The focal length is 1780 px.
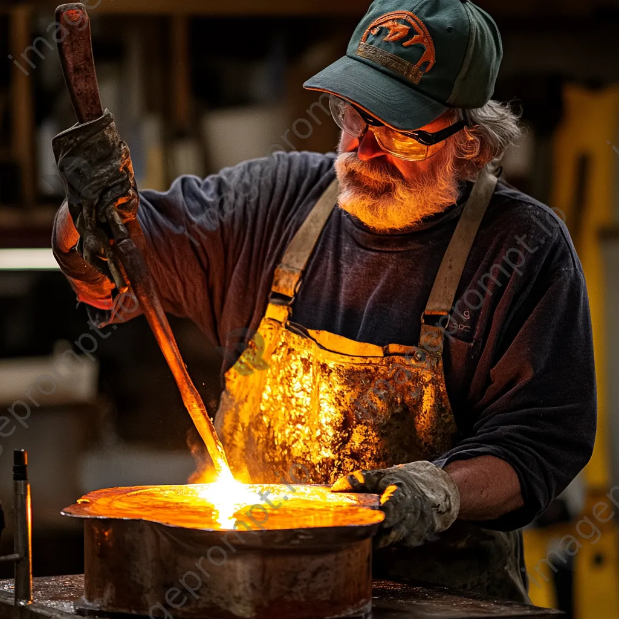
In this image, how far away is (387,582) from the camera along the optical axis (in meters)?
4.25

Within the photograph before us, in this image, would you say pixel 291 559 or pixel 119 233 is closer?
pixel 291 559

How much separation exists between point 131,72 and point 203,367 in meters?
2.71

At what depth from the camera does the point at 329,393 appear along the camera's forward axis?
456cm

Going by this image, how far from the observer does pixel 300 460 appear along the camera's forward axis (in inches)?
182

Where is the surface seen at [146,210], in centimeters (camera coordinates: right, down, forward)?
(-45, -27, 491)

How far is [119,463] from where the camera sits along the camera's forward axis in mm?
9135

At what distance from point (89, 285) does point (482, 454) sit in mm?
1248

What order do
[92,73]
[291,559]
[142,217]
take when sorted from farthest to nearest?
[142,217] > [92,73] > [291,559]

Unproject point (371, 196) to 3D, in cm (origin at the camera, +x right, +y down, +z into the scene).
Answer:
(16, -29, 463)

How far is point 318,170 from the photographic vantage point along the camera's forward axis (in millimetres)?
5178

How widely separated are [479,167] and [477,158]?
0.05 metres

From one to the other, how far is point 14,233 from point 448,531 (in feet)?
15.9

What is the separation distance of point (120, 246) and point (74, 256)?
0.60 metres

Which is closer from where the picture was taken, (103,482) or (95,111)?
(95,111)

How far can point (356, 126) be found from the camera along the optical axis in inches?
184

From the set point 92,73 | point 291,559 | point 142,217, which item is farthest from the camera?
point 142,217

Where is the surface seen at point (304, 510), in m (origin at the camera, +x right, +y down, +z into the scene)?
(-0.01, 0.42, 3.71)

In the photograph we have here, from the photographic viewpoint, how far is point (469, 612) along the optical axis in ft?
11.8

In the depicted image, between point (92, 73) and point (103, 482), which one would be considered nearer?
point (92, 73)

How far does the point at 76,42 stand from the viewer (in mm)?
3910

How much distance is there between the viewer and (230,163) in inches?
360

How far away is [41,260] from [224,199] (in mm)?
4420
